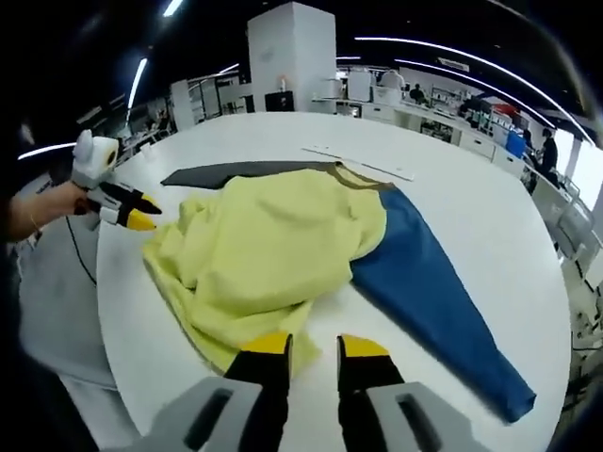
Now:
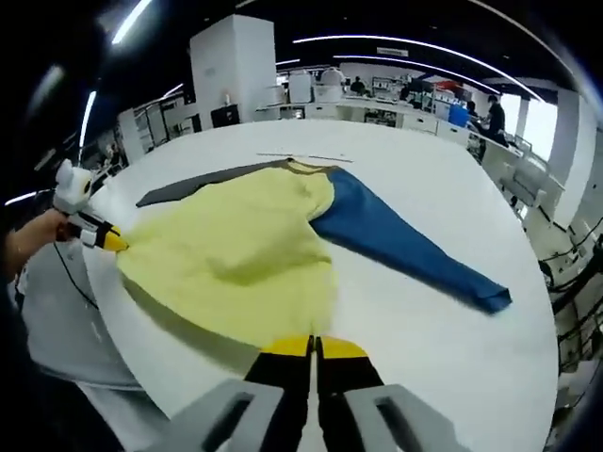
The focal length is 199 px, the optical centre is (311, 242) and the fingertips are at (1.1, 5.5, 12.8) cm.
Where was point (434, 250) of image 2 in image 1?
[479, 328]
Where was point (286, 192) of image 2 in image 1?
[328, 208]
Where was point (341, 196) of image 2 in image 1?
[395, 230]
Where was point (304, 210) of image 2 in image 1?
[347, 238]
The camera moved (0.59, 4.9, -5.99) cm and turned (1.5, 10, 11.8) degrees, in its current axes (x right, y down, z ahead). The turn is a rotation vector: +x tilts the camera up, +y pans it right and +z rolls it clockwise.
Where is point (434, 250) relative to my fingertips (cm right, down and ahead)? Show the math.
Same point in image 1: (479, 328)
Lens distortion: too large to triangulate
Depth by eye: about 22.4 cm
Right of the camera: about 16.1 cm
Down from the camera: about 1.1 cm
From the fingertips = (right, down, depth) - fingertips = (16.1, 1.1, 22.4) - (1.1, 5.5, 12.8) = (15.0, -4.4, 9.6) cm
Would closing now pinch that exact spot? no
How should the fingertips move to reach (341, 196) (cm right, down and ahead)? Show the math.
Same point in image 1: (395, 230)
Lens distortion: small
Without the rotation = (395, 230) rotated by (-1.5, -10, -11.8) degrees = (353, 223)
Shift in y = 223 - 196 = 27 px
Pixels from centre = 223 - 242 = -19 px
Depth = (focal length * move down - pixels from centre * move ahead) / shift = (199 * 4.9 - (-19) * (-5.99)) / 27 = (975.1 - 113.81) / 27 = 861.29 / 27 = 31.9 cm
Right of the camera: about 5.0 cm
Down from the camera: about -7.6 cm
From the fingertips = (right, down, depth) - fingertips = (5.0, -7.6, 31.9) - (1.1, 5.5, 12.8) = (3.9, -13.1, 19.1) cm
Would closing now pinch that exact spot? no
